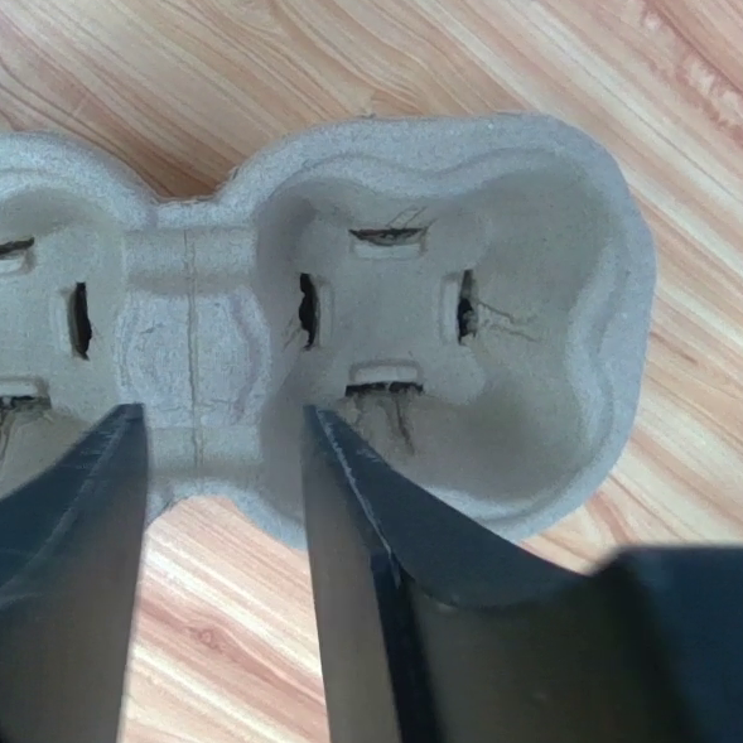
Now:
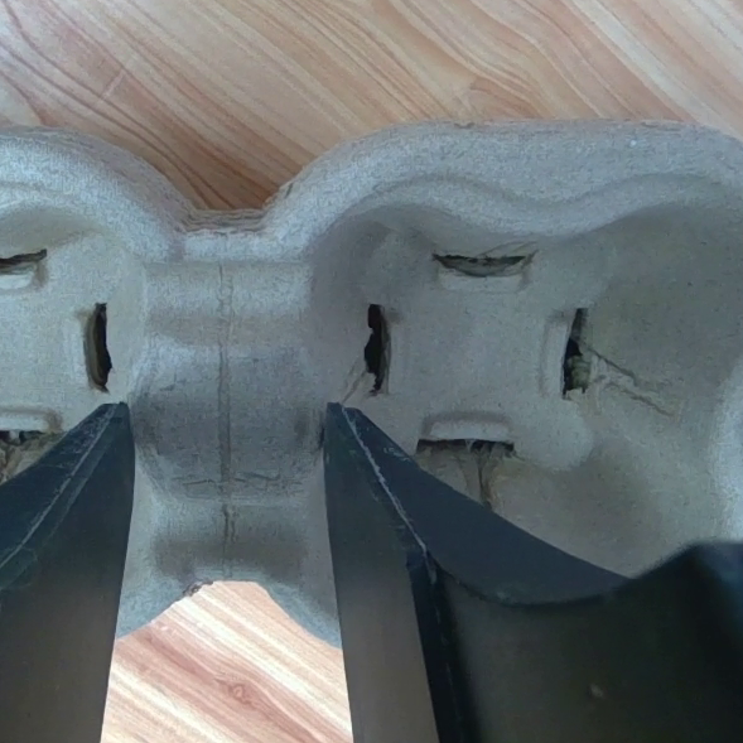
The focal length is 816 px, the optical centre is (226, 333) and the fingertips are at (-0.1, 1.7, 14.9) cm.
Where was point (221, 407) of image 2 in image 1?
[191, 344]
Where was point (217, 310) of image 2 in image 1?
[183, 271]
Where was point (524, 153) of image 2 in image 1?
[412, 135]
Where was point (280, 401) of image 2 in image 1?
[237, 337]
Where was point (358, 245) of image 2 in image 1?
[290, 225]
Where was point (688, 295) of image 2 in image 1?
[541, 245]
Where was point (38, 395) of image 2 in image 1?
[28, 365]
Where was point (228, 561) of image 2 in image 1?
[200, 479]
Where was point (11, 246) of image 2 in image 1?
[9, 231]
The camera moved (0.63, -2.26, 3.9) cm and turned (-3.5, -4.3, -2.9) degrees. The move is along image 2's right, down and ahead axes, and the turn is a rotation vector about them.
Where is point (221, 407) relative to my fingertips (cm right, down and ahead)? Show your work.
Match in image 1: (191, 344)
Lens distortion: small
Corrected for the turn = (191, 344) rotated by (3.5, 4.3, 2.9) degrees = (253, 294)
Disparity in y = 294 - 407 = -113 px
Pixels from centre = 294 - 333 = -39 px
Depth = (focal length * move down - pixels from centre * move ahead) / disparity = (816 * (-2.26) - (-39) * 3.9) / (-113) = (-1844.16 - (-152.1)) / (-113) = -1692.06 / (-113) = 15.0 cm
Right of the camera = (x - centre x) * depth / focal length = (221 - 226) * 15.0 / 816 = -0.1 cm
Down from the camera = (y - centre y) * depth / focal length = (407 - 333) * 15.0 / 816 = 1.4 cm
From the fingertips = (right, down, depth) - fingertips = (-0.1, 1.4, 15.0) - (-0.1, 1.7, 14.9) = (0.0, -0.3, 0.1) cm
Between the fingers? yes
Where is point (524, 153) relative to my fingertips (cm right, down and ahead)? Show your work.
Match in image 1: (412, 135)
Lens distortion: small
Corrected for the turn = (412, 135) rotated by (3.5, 4.3, 2.9) degrees = (493, 88)
Disparity in y = 88 - 153 = -65 px
Pixels from centre = 88 - 333 = -245 px
Depth = (focal length * move down - pixels from centre * move ahead) / disparity = (816 * (-2.26) - (-245) * 3.9) / (-65) = (-1844.16 - (-955.5)) / (-65) = -888.66 / (-65) = 13.7 cm
Right of the camera = (x - centre x) * depth / focal length = (524 - 226) * 13.7 / 816 = 5.0 cm
Down from the camera = (y - centre y) * depth / focal length = (153 - 333) * 13.7 / 816 = -3.0 cm
From the fingertips = (right, down, depth) - fingertips = (5.0, -3.0, 13.7) - (-0.1, 1.7, 14.9) = (5.1, -4.7, -1.2) cm
Between the fingers? no
